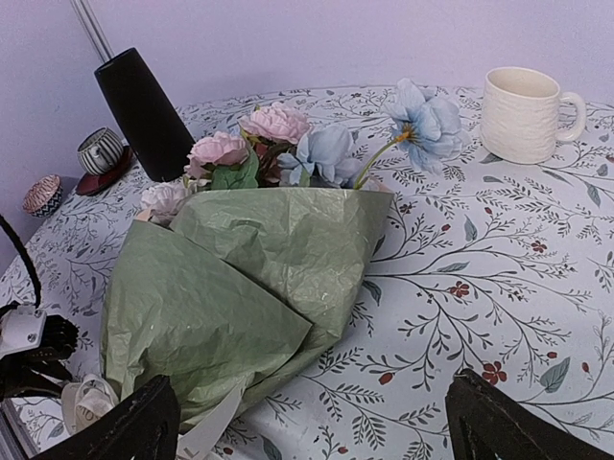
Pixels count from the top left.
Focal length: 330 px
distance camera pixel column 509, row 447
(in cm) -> Maybe 5.8 cm.
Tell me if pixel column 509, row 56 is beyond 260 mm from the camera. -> yes
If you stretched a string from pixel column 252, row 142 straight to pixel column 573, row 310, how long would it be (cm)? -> That's roughly 31.2 cm.
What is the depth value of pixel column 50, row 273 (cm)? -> It's 42.7 cm away.
